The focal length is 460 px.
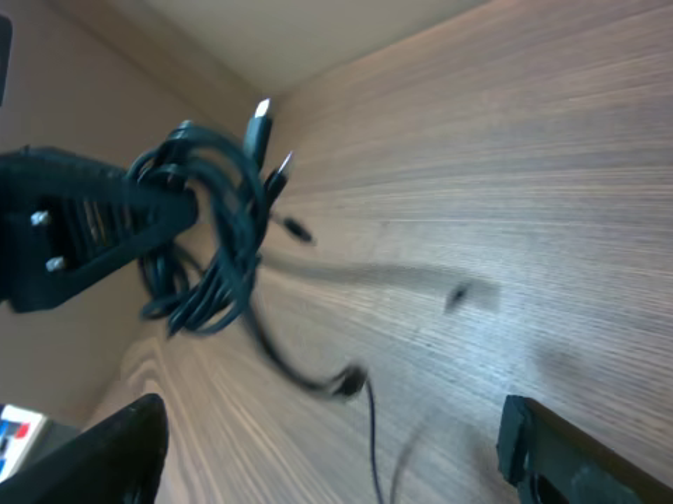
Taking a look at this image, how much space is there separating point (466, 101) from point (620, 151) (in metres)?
0.18

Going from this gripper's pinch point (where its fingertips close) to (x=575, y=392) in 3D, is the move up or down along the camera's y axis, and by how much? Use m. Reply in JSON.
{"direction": "down", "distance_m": 0.041}

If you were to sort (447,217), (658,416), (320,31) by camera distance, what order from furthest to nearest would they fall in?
(320,31) → (447,217) → (658,416)

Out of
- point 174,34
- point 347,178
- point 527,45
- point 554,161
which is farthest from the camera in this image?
point 174,34

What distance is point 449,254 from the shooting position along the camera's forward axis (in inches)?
14.30

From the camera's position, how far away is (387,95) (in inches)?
22.70

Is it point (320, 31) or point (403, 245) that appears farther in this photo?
point (320, 31)

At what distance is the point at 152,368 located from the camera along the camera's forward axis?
29.91 inches

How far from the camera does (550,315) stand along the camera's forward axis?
27.5 centimetres

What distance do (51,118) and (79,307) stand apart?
353mm

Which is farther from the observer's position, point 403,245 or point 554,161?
point 403,245

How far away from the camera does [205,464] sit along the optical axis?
0.49 meters

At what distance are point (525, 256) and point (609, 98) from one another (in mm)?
129

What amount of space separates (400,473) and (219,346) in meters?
0.36

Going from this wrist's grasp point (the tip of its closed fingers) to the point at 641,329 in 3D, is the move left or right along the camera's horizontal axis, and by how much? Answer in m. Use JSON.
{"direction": "right", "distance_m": 0.158}

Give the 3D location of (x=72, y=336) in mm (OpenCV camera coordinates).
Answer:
(-505, 162, 868)

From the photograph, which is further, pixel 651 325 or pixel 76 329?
pixel 76 329

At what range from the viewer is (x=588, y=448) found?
0.07 meters

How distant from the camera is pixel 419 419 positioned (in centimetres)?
31.0

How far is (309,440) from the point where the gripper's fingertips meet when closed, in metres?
0.32

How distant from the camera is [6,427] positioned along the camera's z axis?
183.4 centimetres

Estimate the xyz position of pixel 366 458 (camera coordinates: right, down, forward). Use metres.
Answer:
(0.022, 0.150, 0.328)

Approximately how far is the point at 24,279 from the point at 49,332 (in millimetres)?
784

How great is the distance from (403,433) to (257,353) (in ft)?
0.80

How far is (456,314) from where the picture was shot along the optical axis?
0.33m

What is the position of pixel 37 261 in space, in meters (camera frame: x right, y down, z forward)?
(-0.125, 0.004, 0.190)

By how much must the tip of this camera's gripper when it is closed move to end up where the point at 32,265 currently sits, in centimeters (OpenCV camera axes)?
(-12.8, -2.9, 9.5)
